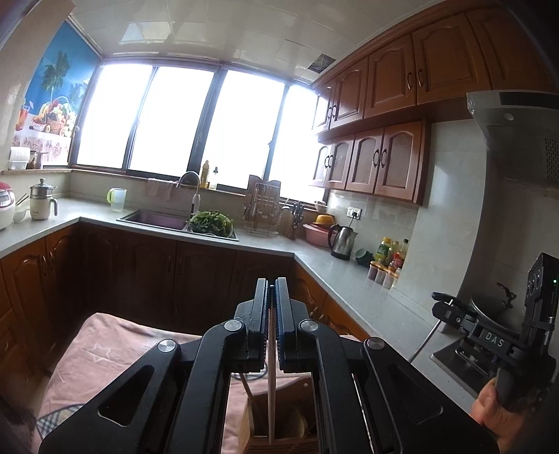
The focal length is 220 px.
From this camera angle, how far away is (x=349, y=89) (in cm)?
119.8

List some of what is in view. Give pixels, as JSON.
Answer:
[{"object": "wooden holder", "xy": [279, 419]}, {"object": "pale chopstick", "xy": [271, 384]}]

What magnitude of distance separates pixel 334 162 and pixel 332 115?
366 mm

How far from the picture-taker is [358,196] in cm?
162.8

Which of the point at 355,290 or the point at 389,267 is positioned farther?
the point at 389,267

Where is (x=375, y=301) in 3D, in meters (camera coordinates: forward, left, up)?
(0.809, -0.455, -0.311)

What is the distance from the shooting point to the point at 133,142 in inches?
62.01

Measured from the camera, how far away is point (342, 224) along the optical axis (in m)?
1.805

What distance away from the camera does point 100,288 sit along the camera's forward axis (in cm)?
107.5

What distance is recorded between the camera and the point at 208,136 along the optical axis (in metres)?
1.758

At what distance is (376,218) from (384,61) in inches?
42.27

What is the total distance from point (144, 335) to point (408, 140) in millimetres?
1305

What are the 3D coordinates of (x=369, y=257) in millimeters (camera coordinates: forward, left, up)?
(1326, -670, -191)

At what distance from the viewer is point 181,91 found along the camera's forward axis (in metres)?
1.587

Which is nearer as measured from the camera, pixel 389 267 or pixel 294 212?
pixel 389 267

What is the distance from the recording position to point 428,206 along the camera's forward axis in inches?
30.35

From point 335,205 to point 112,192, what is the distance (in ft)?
6.213

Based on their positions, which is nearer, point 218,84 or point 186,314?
point 186,314
